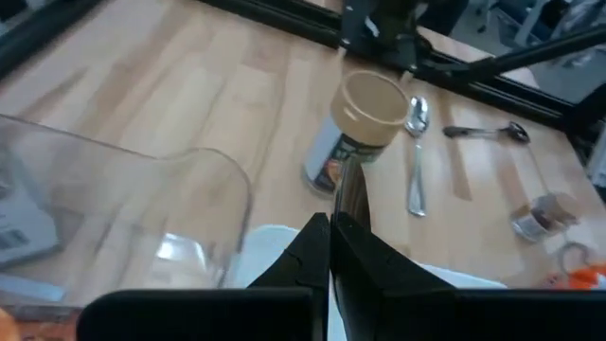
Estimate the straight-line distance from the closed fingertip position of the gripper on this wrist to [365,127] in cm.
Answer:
13.6

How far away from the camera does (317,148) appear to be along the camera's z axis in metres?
0.272

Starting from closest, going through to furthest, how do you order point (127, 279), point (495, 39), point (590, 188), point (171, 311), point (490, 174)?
point (171, 311)
point (127, 279)
point (490, 174)
point (590, 188)
point (495, 39)

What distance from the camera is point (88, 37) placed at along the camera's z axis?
34.6 centimetres

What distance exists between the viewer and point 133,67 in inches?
13.32

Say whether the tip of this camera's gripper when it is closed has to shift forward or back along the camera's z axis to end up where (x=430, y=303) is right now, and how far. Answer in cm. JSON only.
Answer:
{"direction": "back", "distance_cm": 6.9}

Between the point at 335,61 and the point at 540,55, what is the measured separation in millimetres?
293

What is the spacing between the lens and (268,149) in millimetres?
324

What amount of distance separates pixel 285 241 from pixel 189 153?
0.159 meters

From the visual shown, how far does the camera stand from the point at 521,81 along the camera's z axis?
1.880ft

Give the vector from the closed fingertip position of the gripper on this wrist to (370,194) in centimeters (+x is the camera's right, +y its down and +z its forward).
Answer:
(6.0, 0.3, 21.6)

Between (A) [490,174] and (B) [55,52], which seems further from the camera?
(A) [490,174]

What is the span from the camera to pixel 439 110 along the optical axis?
0.462 metres

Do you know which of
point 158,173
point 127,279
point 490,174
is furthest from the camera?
point 490,174

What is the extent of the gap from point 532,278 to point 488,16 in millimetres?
2359

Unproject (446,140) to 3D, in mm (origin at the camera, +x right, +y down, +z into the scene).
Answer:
(195, -45, 421)

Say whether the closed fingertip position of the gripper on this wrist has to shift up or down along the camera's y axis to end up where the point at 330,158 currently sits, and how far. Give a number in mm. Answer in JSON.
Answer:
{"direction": "up", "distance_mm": 32}

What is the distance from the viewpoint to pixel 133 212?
0.805 feet

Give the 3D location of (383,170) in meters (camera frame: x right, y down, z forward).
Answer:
(0.090, -0.004, 0.353)

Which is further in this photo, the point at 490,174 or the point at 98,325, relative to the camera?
the point at 490,174

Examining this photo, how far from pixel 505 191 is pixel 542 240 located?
0.227 feet

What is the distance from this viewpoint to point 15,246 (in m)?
0.186

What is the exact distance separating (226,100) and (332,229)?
292 millimetres

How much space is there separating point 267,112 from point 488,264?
289 millimetres

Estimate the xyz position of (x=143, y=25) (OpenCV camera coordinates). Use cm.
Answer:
(-20.6, -18.9, 38.7)

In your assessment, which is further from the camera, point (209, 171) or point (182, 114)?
point (182, 114)

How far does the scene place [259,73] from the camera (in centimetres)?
39.7
